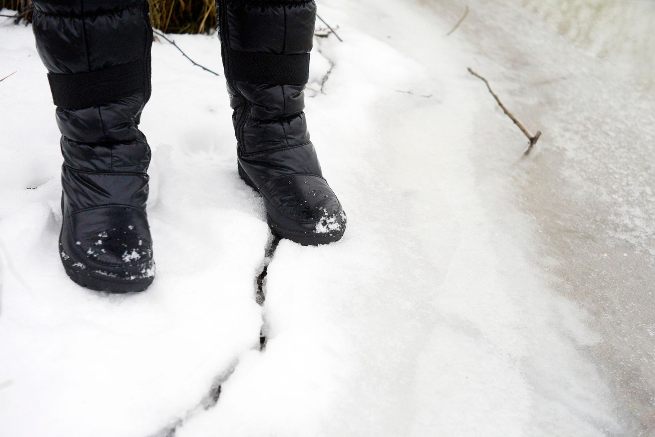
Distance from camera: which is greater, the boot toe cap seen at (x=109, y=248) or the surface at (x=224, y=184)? surface at (x=224, y=184)
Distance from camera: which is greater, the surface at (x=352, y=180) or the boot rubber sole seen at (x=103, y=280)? surface at (x=352, y=180)
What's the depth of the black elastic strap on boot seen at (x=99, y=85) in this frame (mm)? 718
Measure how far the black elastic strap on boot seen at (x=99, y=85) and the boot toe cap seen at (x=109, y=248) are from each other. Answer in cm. 18.3
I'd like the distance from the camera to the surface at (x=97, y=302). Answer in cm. 70.5
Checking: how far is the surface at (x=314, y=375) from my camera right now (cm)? 68.5
